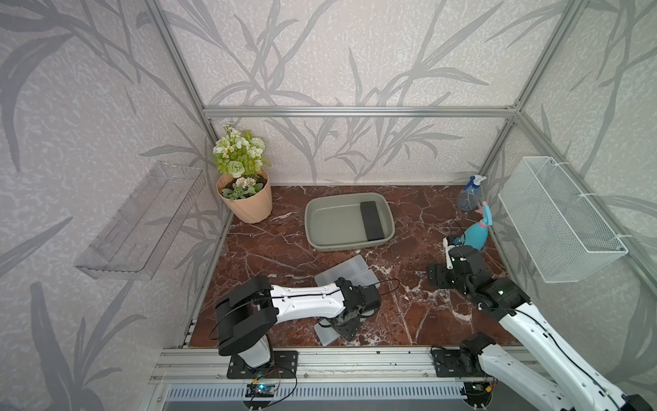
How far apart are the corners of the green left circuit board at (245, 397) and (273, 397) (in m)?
0.09
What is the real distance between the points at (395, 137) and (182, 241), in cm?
91.6
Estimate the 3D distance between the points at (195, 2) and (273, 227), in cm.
77.6
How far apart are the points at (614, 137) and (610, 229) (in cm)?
23.6
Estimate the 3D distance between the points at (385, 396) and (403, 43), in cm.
106.4
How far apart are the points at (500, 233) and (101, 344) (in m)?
1.37
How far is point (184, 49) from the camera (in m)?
0.81
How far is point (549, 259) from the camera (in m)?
0.82
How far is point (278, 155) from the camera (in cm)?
114.3
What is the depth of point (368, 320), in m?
0.84
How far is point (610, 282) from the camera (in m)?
0.65
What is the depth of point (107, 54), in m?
0.60
